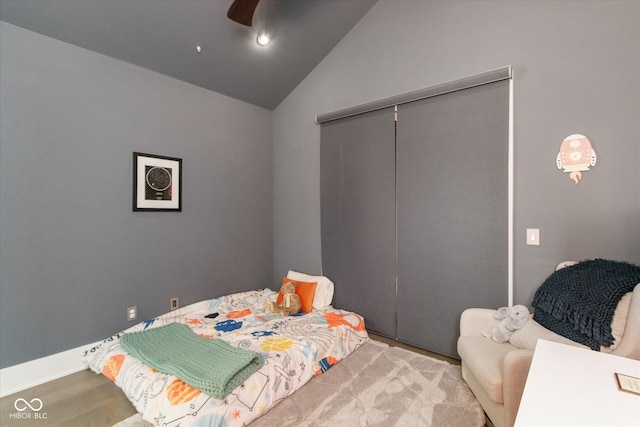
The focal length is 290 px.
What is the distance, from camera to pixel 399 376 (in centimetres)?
214

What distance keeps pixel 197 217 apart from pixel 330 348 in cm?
191

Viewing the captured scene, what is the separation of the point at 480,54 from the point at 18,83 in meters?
3.52

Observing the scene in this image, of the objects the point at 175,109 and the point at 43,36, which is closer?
the point at 43,36

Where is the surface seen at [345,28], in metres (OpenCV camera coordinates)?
(0.27, -1.97, 3.08)

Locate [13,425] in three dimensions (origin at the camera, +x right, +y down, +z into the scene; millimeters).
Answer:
(-1800, 1245, 1699)

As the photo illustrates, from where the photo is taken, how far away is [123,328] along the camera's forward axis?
8.48ft

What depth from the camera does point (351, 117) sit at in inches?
120

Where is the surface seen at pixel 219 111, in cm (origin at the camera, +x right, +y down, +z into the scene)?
(-114, -116, 329)

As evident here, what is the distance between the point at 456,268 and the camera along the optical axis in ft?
7.91

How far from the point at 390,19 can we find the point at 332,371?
3.24 metres

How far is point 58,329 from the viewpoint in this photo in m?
2.25

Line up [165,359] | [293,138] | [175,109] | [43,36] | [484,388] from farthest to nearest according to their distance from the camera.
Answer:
[293,138]
[175,109]
[43,36]
[165,359]
[484,388]

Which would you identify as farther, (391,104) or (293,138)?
(293,138)

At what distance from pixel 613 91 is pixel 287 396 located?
291 centimetres

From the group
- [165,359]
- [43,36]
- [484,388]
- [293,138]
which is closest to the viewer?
[484,388]

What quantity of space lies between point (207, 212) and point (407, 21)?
2783 mm

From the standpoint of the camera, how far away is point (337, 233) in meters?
3.17

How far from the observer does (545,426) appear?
2.22 ft

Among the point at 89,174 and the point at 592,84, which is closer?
the point at 592,84

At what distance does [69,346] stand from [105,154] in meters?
1.58

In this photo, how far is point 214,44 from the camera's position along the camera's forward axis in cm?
272

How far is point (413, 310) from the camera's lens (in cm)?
264
